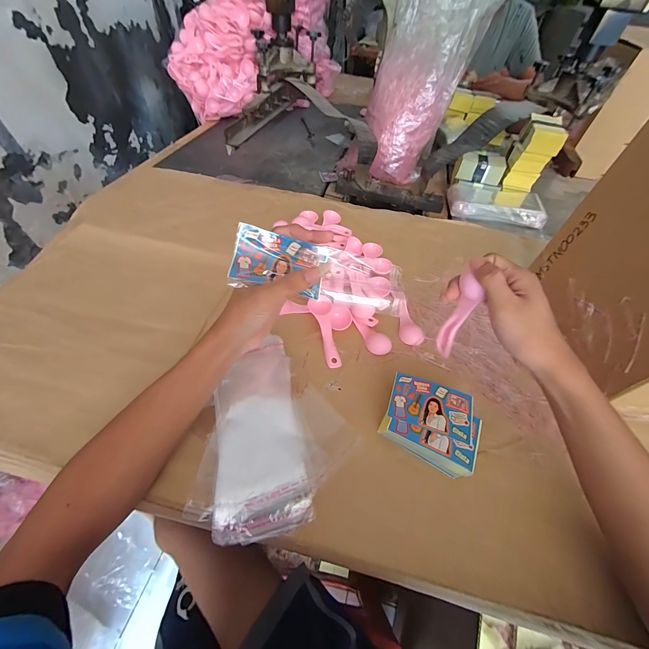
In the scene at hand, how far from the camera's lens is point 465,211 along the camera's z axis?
1.982ft

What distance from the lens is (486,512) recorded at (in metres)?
0.289

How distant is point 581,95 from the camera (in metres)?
0.635

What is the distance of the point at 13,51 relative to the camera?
729 mm

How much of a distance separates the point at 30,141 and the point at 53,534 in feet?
3.532

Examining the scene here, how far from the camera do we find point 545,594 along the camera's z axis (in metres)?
0.251

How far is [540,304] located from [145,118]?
1475mm

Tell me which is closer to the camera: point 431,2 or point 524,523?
point 524,523

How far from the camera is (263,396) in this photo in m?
0.341

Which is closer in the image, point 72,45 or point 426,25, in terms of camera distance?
point 426,25

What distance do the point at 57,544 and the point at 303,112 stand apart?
1.137 m

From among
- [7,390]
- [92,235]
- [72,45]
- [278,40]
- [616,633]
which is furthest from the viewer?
[72,45]

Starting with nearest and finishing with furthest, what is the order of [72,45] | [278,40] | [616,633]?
[616,633], [278,40], [72,45]

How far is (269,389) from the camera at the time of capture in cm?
34.5

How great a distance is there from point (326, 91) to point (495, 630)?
5.177 ft

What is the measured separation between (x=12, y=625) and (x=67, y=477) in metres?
0.091

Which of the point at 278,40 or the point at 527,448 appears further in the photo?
the point at 278,40

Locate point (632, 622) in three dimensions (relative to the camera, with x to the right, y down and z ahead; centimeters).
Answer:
(25.9, 25.0, 24.1)

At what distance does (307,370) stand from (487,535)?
0.827 ft

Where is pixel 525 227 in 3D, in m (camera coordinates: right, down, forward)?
(0.432, -0.209, 0.617)

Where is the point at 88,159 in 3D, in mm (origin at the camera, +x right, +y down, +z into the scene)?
(-791, -551, 961)

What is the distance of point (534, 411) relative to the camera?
35.1cm

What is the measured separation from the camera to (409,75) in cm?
56.9
